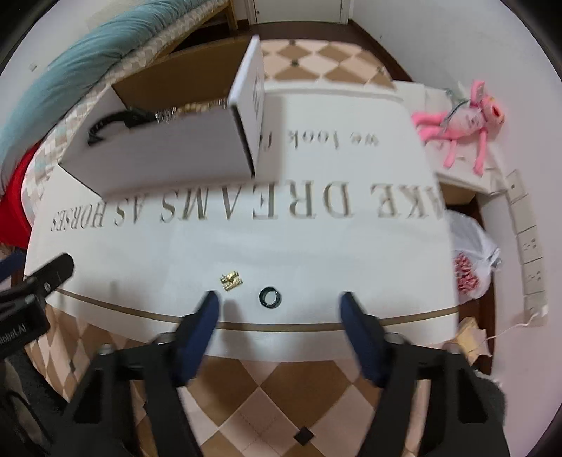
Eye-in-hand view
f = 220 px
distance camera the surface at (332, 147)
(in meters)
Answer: I'd say 0.164m.
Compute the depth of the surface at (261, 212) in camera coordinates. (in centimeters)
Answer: The camera is 15.0cm from the surface at (261, 212).
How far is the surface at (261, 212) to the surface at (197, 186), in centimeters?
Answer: About 5.9cm, straight-line.
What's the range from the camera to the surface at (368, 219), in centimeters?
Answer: About 14.3cm from the camera.
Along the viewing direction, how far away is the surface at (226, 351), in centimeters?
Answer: Approximately 12.3cm.
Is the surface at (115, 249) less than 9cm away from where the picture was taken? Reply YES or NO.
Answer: NO
